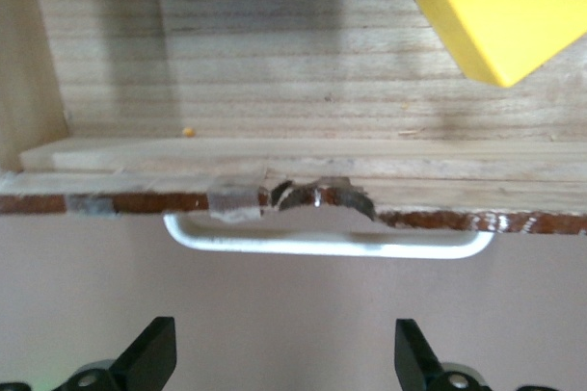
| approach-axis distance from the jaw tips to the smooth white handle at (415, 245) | 0.03 m |
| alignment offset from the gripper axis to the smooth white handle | Right 0.06 m / up 0.04 m |
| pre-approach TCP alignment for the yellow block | Right 0.08 m / up 0.13 m |
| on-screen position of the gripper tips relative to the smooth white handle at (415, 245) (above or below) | Below |
